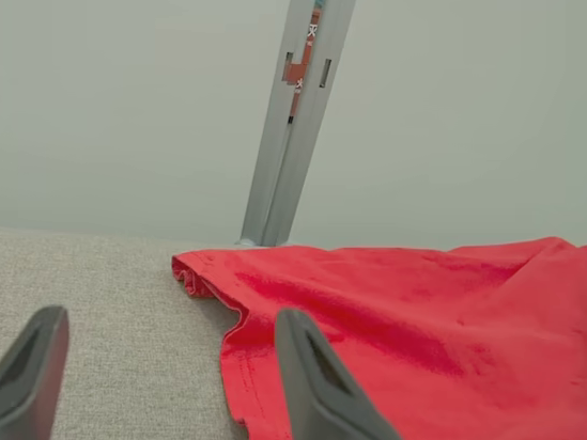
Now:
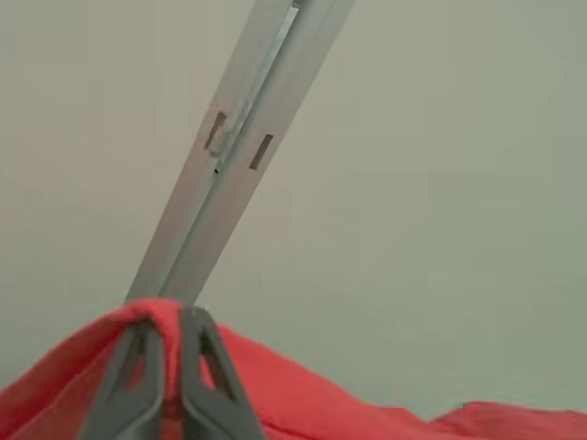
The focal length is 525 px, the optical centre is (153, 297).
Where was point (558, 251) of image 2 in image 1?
out of view
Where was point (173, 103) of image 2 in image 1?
[254, 52]
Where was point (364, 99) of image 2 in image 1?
[398, 12]
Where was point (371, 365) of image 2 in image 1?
[470, 230]
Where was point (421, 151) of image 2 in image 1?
[461, 38]
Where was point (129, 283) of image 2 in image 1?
[248, 188]
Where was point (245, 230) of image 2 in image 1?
[327, 131]
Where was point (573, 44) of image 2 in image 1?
out of view
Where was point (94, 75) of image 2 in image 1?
[198, 48]
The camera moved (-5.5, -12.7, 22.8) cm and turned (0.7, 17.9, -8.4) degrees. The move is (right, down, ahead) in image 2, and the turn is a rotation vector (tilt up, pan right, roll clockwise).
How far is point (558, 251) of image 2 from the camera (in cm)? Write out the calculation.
Same point in image 1: out of view, so can't triangulate
Depth ≈ 64.6 cm
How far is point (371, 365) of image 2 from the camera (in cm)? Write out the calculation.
Same point in image 1: (470, 230)
Lens distortion: small
Without the rotation = (470, 230) rotated by (-0.7, -17.9, 8.4) degrees = (282, 274)
Shift in y = 274 - 365 = -91 px
Pixels from centre = 274 - 297 = -23 px
Depth = (focal length × move down - pixels from centre × move ahead) / shift = (525 × (-12.7) - (-23) × 22.8) / (-91) = (-6667.5 - (-524.4)) / (-91) = -6143.1 / (-91) = 67.5 cm
